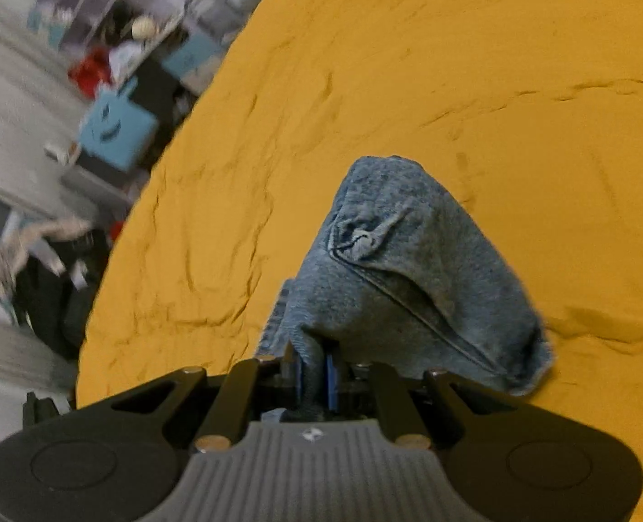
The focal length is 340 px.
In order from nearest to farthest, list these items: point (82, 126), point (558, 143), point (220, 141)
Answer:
point (558, 143)
point (220, 141)
point (82, 126)

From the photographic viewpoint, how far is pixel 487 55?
44.4cm

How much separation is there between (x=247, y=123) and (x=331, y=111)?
226 millimetres

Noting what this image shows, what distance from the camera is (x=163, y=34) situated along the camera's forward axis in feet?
4.71

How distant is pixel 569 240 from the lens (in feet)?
0.96

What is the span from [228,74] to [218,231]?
52.5 cm

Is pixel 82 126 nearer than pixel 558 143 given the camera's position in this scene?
No

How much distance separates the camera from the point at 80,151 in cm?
163.3

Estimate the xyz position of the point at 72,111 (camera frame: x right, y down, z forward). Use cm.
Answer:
(-196.8, -119.4, 197.1)

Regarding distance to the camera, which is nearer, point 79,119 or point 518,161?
point 518,161

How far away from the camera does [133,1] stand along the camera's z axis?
1.53 m

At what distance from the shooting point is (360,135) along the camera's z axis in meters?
0.53

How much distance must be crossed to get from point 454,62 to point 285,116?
1.173 ft

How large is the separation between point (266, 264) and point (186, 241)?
0.784ft

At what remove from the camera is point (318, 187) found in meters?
0.54

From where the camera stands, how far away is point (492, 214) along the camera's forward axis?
359 millimetres

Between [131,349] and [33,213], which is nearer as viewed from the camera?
[131,349]

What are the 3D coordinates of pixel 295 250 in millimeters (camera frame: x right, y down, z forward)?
(-38, -16, 502)

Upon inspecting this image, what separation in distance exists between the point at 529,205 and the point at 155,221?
75.2 cm

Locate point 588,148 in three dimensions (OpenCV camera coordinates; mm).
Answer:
(332, -141, 308)

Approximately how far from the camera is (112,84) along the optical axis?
73.04 inches

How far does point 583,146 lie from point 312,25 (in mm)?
759

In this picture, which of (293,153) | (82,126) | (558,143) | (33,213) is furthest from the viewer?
(33,213)
